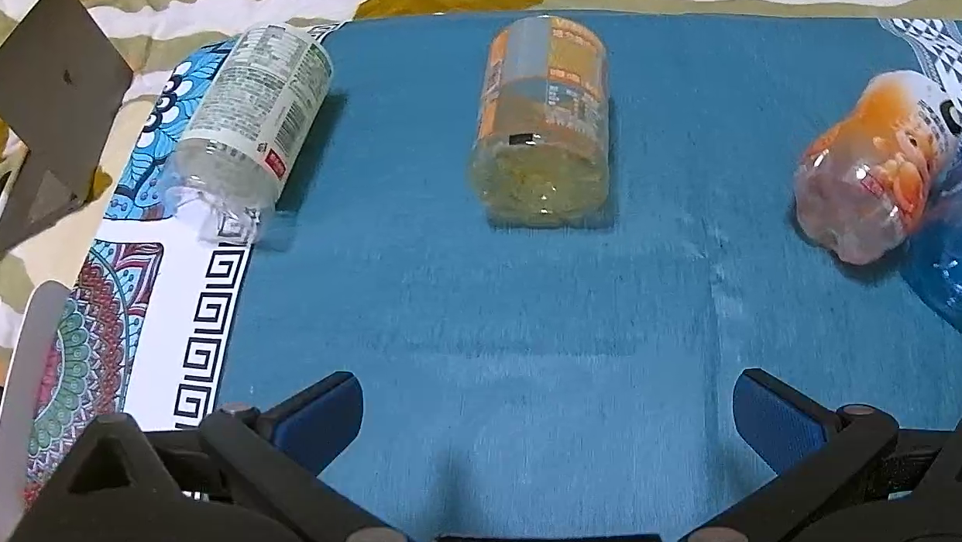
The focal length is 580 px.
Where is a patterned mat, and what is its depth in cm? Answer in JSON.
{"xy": [118, 312], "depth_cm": 25.7}
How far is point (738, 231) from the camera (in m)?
0.26
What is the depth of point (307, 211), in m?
0.28
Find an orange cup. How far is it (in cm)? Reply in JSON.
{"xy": [874, 168], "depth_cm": 20.2}
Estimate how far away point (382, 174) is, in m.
0.29
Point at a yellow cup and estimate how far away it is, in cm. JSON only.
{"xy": [544, 129], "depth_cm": 21.9}
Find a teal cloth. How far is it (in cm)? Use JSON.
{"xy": [482, 312], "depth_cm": 24.7}
